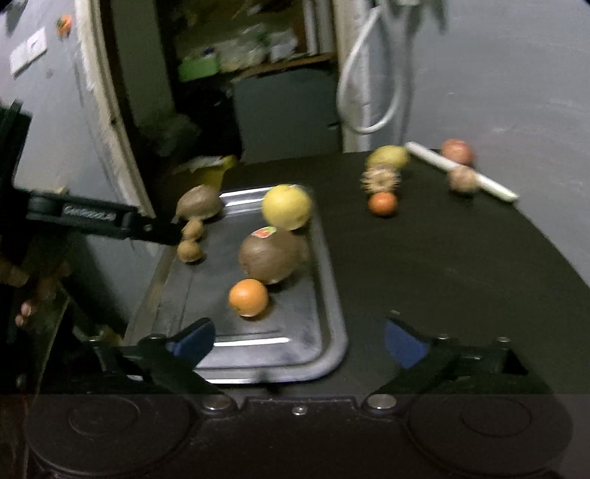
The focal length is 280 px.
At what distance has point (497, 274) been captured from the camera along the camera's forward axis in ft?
0.855

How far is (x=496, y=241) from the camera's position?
0.992 feet

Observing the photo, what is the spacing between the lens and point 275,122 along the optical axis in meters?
1.100

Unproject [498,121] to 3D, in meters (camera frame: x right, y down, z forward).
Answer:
(0.347, -0.209, 0.359)

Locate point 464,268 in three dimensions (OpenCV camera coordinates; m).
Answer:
(0.191, 0.031, 0.274)

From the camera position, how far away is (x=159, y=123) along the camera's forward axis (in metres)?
1.463

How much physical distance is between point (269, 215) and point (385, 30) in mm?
654

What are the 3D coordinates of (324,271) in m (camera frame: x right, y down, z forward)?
(0.029, 0.031, 0.278)

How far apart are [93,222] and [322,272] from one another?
0.209 metres

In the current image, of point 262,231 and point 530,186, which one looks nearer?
point 262,231

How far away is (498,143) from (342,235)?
0.342m

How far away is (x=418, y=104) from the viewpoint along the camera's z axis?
613 millimetres

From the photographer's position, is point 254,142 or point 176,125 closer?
point 254,142

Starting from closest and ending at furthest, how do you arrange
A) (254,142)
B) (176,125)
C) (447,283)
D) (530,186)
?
(447,283)
(530,186)
(254,142)
(176,125)

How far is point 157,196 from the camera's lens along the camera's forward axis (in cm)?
98.1

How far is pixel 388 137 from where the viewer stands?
78.8 cm

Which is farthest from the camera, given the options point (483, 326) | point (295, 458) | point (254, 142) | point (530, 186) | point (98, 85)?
point (254, 142)

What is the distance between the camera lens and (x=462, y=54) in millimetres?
385

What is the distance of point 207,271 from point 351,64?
0.547 meters

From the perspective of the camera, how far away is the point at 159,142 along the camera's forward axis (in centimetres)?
143.2

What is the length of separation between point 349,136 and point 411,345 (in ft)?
2.704

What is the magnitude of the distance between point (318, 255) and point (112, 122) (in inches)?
30.56
